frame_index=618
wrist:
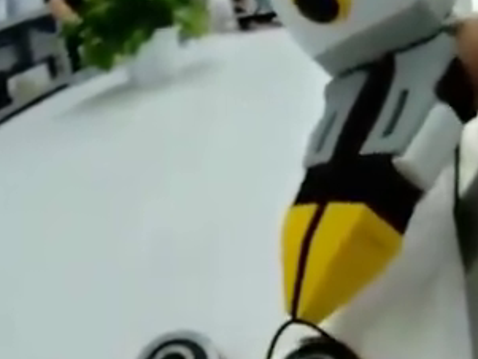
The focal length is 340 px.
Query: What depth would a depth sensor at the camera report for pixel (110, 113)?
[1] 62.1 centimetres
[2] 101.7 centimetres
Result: [1]
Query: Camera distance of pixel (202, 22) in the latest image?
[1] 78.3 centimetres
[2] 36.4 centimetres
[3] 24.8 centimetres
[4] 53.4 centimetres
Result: [1]
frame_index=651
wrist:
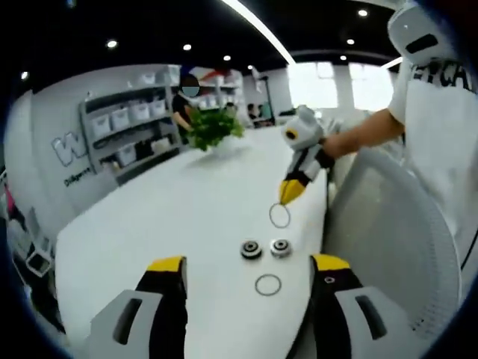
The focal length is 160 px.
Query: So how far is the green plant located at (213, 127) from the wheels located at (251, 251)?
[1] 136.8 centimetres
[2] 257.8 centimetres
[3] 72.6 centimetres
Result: [3]
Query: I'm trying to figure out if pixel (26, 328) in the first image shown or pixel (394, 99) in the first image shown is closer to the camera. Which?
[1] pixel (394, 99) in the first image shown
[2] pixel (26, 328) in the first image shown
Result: [1]
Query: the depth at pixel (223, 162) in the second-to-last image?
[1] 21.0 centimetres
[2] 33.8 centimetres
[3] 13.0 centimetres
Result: [2]
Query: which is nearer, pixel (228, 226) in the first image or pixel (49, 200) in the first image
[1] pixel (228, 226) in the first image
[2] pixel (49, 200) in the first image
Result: [1]
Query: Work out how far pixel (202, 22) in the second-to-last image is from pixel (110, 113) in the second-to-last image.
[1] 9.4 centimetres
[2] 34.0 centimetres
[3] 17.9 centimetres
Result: [2]
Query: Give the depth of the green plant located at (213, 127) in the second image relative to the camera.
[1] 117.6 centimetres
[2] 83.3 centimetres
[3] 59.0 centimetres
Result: [2]
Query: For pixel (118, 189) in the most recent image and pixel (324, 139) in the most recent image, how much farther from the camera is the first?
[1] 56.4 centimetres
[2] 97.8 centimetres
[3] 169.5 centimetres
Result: [1]
